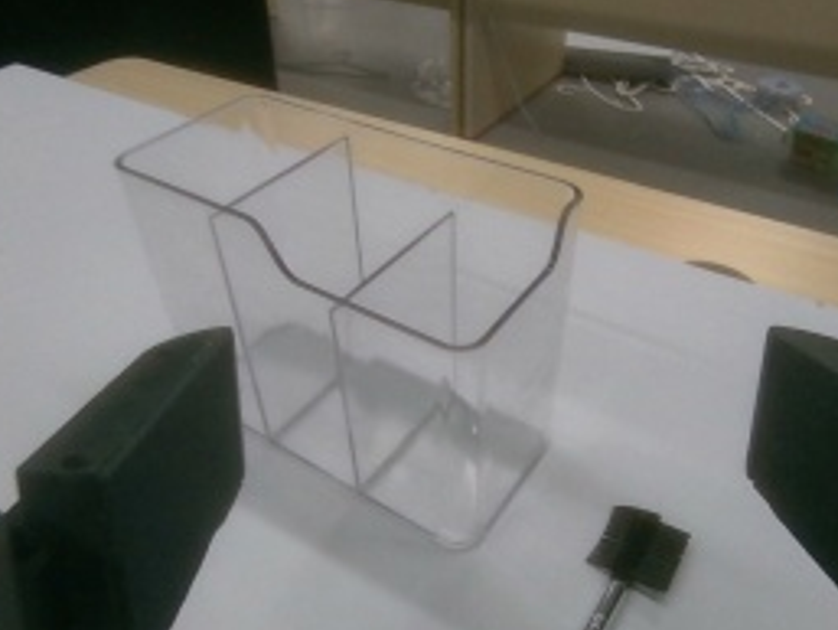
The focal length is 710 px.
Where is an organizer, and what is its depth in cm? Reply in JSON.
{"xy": [344, 239], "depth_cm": 24.8}
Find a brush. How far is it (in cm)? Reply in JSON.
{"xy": [637, 556], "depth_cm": 21.9}
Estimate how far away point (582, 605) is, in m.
0.210
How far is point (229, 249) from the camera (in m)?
0.198
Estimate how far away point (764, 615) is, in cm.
20.7
